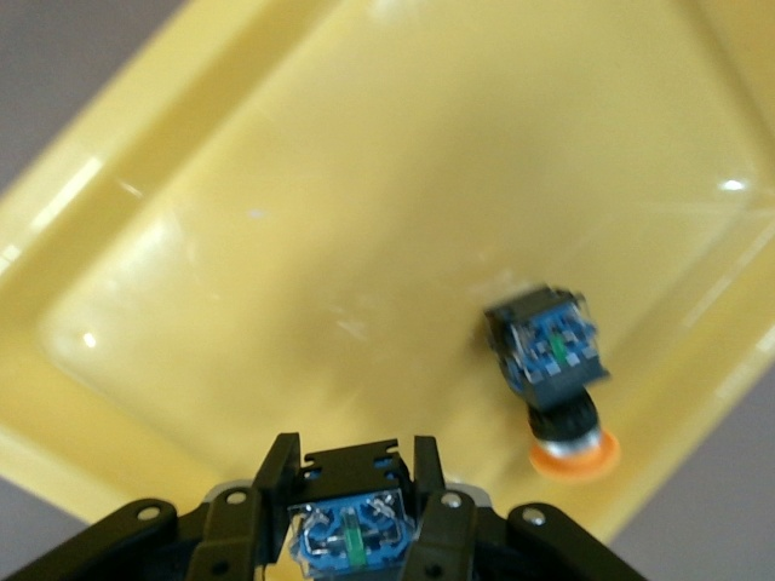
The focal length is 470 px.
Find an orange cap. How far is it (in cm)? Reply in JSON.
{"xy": [577, 460], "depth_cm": 20.3}
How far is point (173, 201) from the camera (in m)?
0.173
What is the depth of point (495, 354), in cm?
21.2
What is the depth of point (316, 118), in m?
0.179
